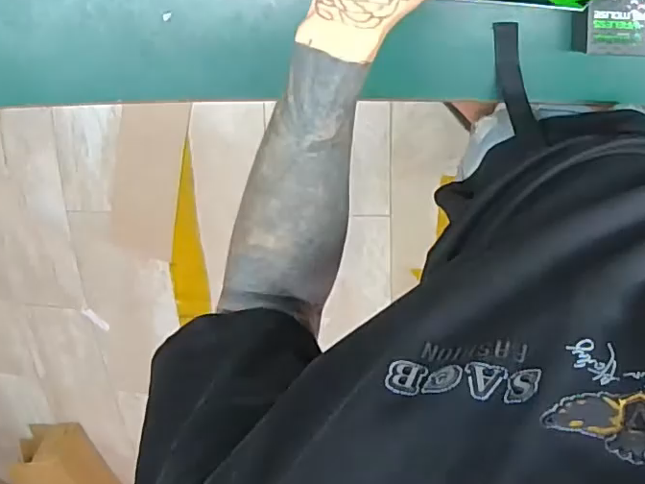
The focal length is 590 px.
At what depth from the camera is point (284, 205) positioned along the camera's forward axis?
1.313ft

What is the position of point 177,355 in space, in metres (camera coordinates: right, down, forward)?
(-0.100, 0.077, 0.386)

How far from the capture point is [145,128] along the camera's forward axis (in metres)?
1.35

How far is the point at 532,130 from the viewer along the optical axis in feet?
1.63

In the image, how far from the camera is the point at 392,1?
0.36m

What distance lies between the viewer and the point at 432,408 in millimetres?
246

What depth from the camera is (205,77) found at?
1.912 ft

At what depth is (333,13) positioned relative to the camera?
1.201 ft

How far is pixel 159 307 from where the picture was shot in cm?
154.3

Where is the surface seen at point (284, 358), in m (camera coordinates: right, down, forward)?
(-0.024, 0.067, 0.340)

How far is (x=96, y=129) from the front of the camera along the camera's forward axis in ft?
4.47
